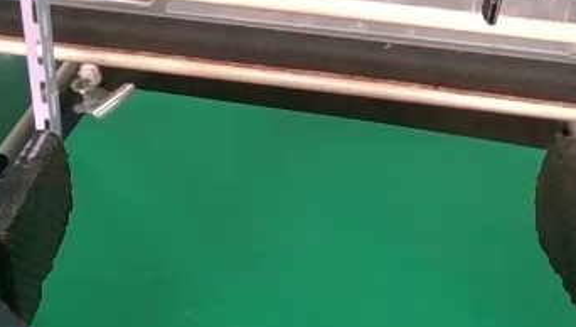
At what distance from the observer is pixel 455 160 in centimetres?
79.1

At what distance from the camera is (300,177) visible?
0.75 m

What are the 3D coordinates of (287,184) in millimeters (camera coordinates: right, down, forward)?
(-1, 20, 739)

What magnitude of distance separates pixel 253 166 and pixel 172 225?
0.389 ft

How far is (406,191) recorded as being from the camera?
0.74 meters

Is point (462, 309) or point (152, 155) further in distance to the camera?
point (152, 155)

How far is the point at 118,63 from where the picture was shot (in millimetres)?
1057

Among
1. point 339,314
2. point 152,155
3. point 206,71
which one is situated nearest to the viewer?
point 339,314

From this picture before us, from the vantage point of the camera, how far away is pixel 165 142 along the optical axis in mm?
776

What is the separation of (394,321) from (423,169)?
21.1 cm

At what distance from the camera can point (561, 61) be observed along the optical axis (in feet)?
3.35

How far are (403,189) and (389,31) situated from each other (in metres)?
0.38

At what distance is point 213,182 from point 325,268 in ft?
0.50

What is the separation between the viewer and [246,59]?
104.3cm

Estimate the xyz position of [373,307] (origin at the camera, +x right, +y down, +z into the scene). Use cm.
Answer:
(7.0, 12.0, 62.3)

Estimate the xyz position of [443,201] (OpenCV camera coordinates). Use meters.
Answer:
(0.154, 0.037, 0.736)

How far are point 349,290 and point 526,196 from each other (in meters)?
0.23

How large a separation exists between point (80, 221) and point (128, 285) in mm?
93

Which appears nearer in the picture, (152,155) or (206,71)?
(152,155)

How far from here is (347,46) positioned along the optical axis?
1.04 m

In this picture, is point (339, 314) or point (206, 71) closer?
point (339, 314)

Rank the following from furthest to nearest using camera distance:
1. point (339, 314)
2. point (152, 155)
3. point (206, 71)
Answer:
point (206, 71), point (152, 155), point (339, 314)

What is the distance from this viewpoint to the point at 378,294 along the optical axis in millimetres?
634
